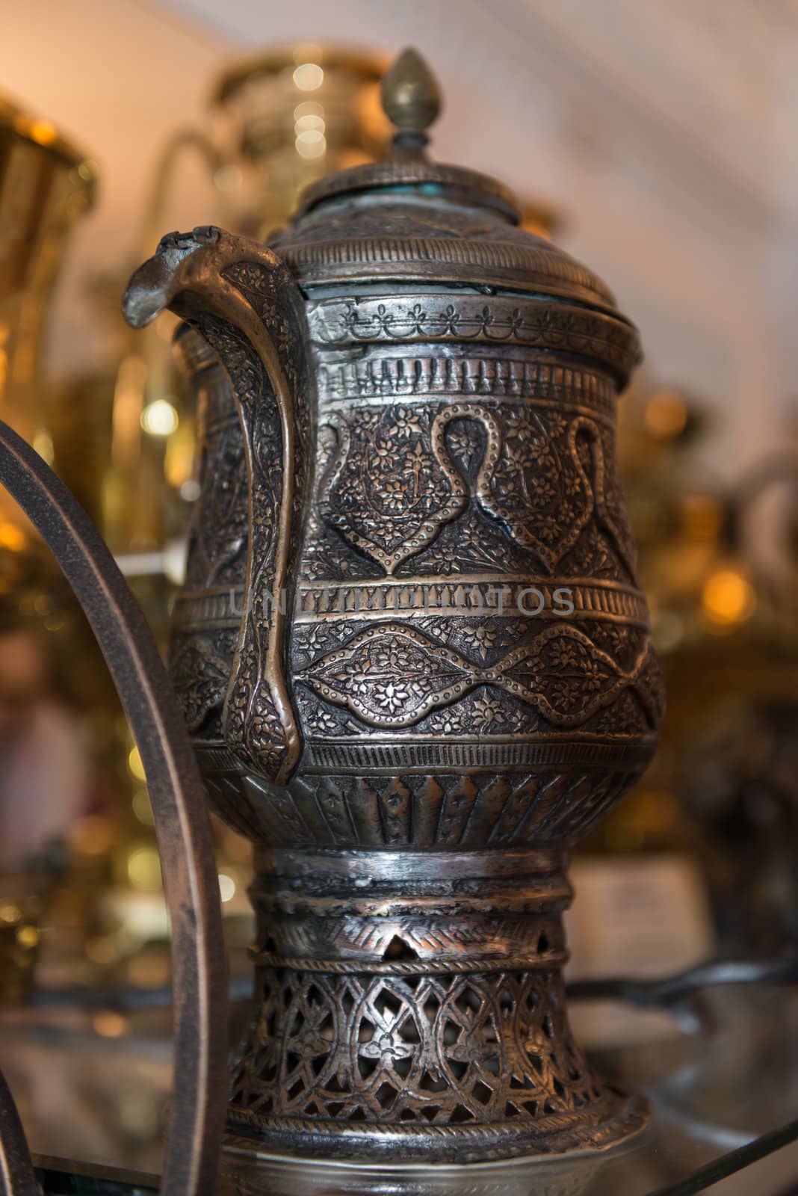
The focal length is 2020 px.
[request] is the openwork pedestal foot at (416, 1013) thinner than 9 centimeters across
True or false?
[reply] false
